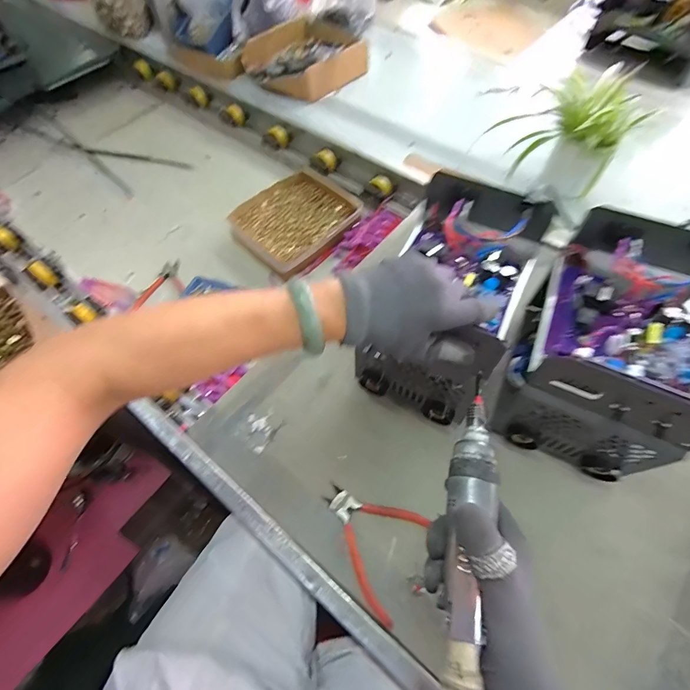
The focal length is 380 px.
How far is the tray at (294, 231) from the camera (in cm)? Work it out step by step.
Opposite edges: (254, 256), (338, 186)
True span ≈ 21.7 cm
Span in the image = √((338 − 254)² + (256 − 186)²) = 109 px
Distance = focal length × true span / span in the image = 380 × 21.7 / 109 = 75.7 cm
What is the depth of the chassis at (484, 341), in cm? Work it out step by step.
Opposite edges: (519, 195), (424, 417)
True span ≈ 30.0 cm
Span in the image = √((519 − 424)² + (417 − 195)²) = 241 px
Distance = focal length × true span / span in the image = 380 × 30.0 / 241 = 47.3 cm
